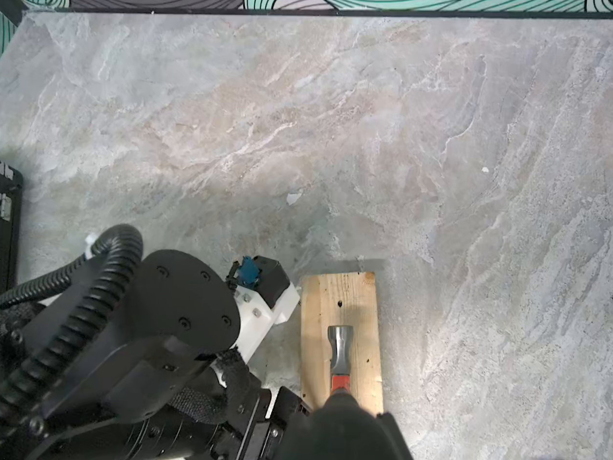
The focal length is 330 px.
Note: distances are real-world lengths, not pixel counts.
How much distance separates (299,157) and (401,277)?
205 millimetres

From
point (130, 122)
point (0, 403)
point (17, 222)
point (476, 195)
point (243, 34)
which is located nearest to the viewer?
point (0, 403)

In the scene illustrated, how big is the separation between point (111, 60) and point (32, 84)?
135 millimetres

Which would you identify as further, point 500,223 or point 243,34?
point 243,34

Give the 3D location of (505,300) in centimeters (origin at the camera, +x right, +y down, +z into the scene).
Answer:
(22.4, 7.4, 34.4)

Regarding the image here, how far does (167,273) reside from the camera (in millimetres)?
168

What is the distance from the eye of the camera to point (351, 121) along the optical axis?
0.467 metres

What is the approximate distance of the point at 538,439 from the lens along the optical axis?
0.292 m

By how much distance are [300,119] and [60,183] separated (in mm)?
352

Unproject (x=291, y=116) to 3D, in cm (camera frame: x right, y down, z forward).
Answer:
(-1.8, -15.2, 48.6)

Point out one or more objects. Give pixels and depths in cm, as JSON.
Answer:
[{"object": "wooden board", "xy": [319, 311], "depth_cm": 33.2}]

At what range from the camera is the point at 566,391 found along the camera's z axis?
303 mm

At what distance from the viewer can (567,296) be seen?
33.5 centimetres

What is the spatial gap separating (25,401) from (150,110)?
20.00 inches

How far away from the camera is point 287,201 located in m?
0.435

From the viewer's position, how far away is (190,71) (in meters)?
0.553

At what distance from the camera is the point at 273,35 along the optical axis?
1.824 feet

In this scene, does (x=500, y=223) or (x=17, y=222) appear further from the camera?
(x=17, y=222)
